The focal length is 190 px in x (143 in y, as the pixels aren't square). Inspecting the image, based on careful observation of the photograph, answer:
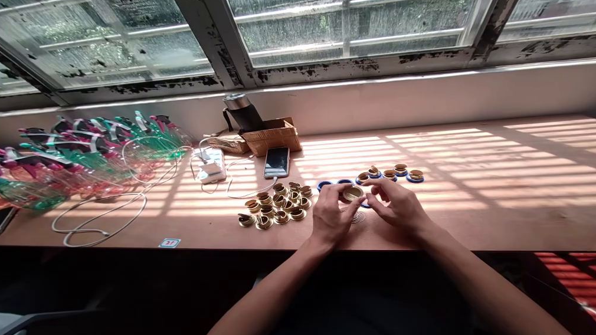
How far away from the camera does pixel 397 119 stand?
68.3cm

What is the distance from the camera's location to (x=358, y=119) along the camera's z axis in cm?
70.7

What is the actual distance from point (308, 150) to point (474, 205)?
521mm

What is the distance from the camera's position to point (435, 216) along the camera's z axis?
348 mm

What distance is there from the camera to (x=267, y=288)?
278mm

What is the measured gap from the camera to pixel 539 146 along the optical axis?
0.46 m

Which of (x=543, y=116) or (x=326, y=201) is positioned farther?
(x=543, y=116)

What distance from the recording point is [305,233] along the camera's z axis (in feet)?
1.27

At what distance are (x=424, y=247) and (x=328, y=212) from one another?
0.605 feet

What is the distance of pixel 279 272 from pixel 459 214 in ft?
1.27

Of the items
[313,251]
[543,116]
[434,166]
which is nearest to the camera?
[313,251]

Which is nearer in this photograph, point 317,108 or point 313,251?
point 313,251

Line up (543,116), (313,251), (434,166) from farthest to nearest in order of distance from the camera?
1. (543,116)
2. (434,166)
3. (313,251)

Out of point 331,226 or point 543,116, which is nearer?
point 331,226

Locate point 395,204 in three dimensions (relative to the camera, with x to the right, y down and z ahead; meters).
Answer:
(0.166, 0.084, 0.290)

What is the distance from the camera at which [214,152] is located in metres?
0.77

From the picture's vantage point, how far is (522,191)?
350 mm

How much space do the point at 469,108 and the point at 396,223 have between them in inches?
26.78

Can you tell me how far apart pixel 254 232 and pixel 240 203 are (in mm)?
126

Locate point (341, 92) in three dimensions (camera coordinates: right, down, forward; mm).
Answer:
(151, -338, 653)

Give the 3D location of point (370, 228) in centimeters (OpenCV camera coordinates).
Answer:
(15.1, 17.0, 35.6)

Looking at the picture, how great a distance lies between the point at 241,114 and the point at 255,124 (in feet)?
0.17

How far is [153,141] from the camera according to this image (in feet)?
2.75
